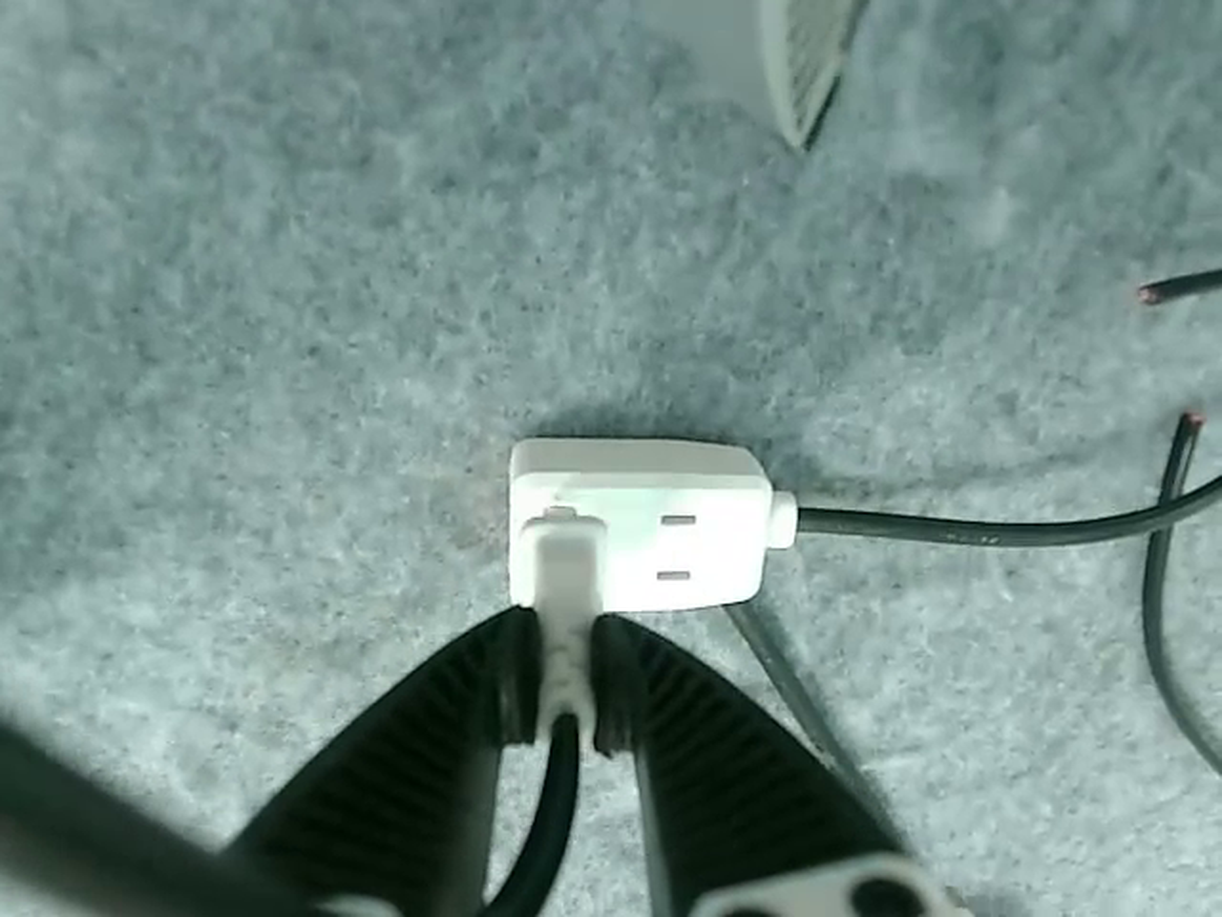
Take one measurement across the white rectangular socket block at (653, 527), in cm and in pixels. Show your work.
Physical size ≈ 3.3 cm
Endpoints: (653, 440), (653, 610)
Size in pixels = 610 − 440 = 170 px
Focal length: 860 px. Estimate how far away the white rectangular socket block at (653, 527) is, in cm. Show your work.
Distance from the camera = focal length × physical size ÷ size in pixels = 860 × 3.3 ÷ 170 = 16.7 cm
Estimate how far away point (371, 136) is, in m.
0.14
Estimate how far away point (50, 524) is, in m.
0.16
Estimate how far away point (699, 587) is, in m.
0.17
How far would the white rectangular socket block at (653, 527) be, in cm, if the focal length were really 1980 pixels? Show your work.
Distance from the camera = focal length × physical size ÷ size in pixels = 1980 × 3.3 ÷ 170 = 38.4 cm
